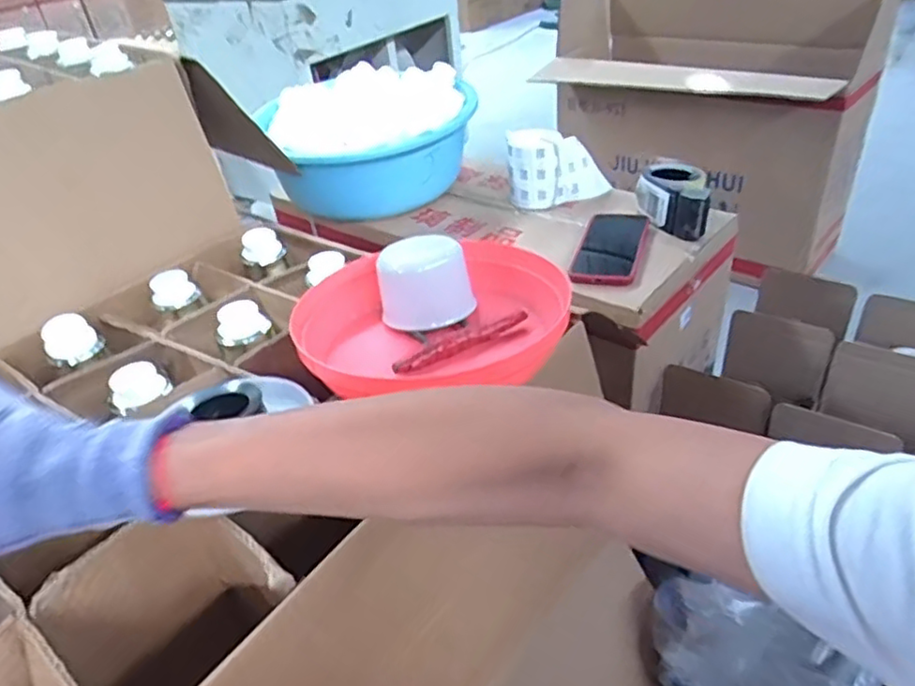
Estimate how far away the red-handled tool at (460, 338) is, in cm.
55.2
